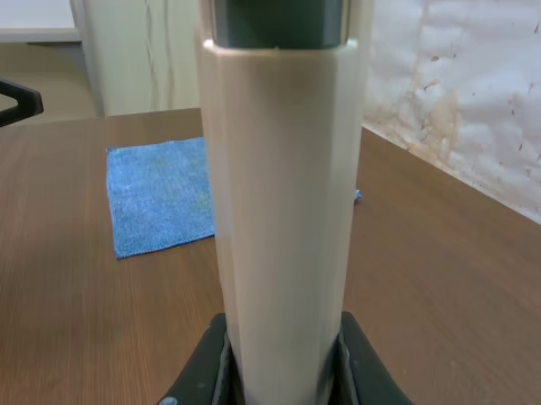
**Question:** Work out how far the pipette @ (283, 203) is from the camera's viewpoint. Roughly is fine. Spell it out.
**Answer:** two inches

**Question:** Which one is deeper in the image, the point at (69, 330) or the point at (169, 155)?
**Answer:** the point at (169, 155)

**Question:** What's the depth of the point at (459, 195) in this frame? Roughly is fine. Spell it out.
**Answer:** twenty-one inches

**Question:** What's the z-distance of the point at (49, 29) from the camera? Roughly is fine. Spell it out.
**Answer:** forty-seven inches

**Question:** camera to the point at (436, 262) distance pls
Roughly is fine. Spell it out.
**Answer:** sixteen inches

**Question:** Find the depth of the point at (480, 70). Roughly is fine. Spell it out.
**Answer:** twenty inches

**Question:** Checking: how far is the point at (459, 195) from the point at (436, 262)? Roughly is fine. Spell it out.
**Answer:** seven inches

